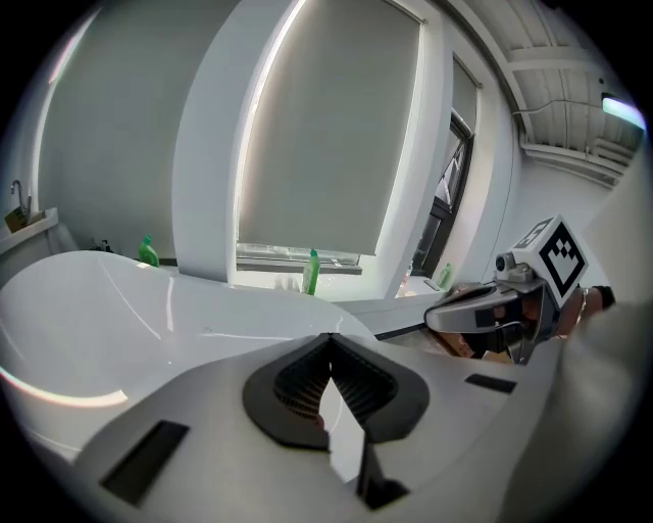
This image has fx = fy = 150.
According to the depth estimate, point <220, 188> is 41.1 cm from the camera.
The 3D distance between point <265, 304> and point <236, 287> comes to 12.5 cm.
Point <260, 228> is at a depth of 66.4 cm.
